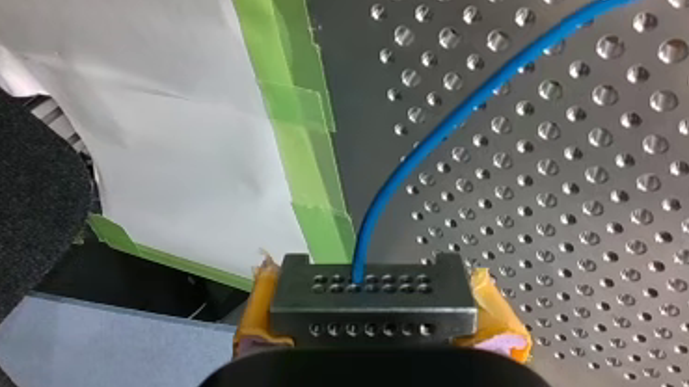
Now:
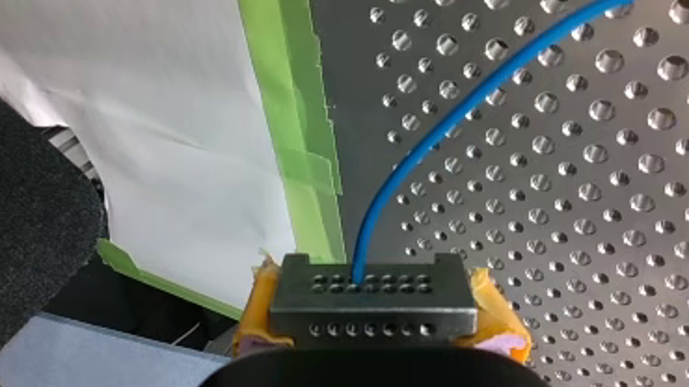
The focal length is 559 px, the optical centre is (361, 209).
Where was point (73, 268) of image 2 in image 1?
[65, 243]
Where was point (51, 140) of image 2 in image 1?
[33, 111]
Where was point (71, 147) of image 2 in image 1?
[56, 119]
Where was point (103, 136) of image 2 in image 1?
[84, 101]
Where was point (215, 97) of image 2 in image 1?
[193, 36]
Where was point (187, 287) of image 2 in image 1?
[185, 257]
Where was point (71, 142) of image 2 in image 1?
[55, 113]
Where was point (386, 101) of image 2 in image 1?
[375, 14]
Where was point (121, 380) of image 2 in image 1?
[125, 357]
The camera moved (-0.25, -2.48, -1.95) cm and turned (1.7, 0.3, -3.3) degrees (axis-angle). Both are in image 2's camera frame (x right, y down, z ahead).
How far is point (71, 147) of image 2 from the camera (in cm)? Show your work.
In image 1: (56, 119)
Lens distortion: small
With the camera's turn undone = (56, 119) rotated by (-1.7, -0.3, 3.3) degrees = (59, 118)
Disparity in y = 118 - 147 = -29 px
Pixels from centre = 118 - 209 = -91 px
Depth = (focal length * move down - pixels from centre * move ahead) / disparity = (559 * (-2.48) - (-91) * (-1.95)) / (-29) = (-1386.32 - 177.45) / (-29) = -1563.77 / (-29) = 53.9 cm
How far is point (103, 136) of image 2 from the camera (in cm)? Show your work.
In image 1: (84, 101)
Lens distortion: small
With the camera's turn undone = (84, 101) rotated by (-1.7, -0.3, 3.3) degrees = (88, 102)
Disparity in y = 102 - 136 = -34 px
Pixels from centre = 102 - 209 = -107 px
Depth = (focal length * move down - pixels from centre * move ahead) / disparity = (559 * (-2.48) - (-107) * (-1.95)) / (-34) = (-1386.32 - 208.65) / (-34) = -1594.97 / (-34) = 46.9 cm
